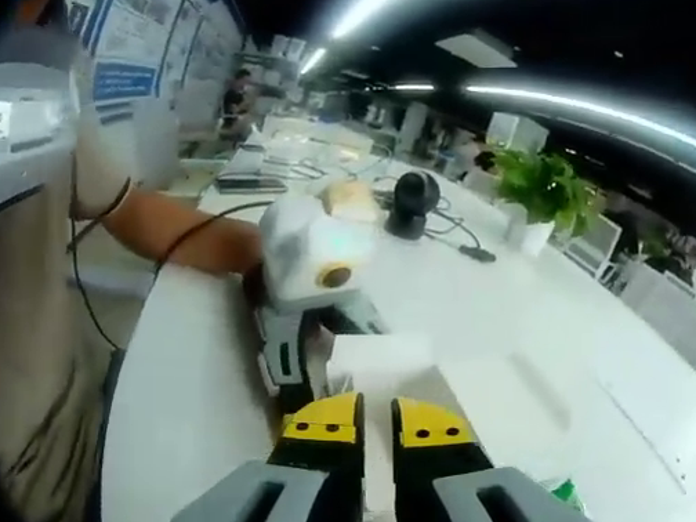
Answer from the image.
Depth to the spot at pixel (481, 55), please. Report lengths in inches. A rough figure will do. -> 112 in.
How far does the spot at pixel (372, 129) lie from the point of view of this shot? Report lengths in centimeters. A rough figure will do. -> 498 cm.
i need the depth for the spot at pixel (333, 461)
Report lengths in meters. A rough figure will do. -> 0.07 m.
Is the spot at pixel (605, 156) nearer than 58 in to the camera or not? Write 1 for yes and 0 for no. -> 0
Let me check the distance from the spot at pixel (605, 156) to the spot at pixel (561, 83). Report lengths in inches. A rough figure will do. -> 56 in.
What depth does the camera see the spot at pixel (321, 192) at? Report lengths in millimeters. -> 653 mm.
